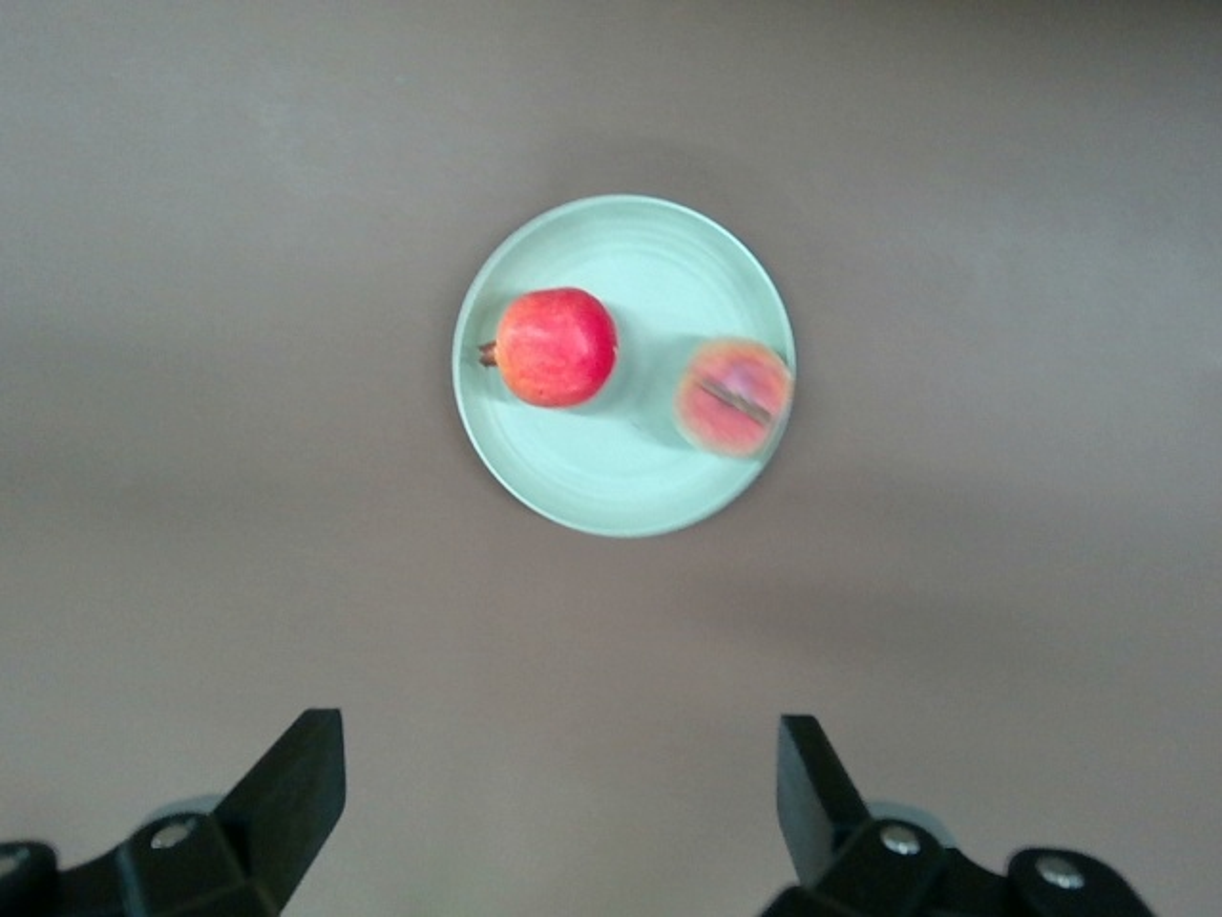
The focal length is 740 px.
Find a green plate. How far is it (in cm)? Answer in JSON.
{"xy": [632, 459], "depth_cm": 52.5}
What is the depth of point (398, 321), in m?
0.513
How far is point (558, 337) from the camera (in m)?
0.433
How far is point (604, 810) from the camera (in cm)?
58.2
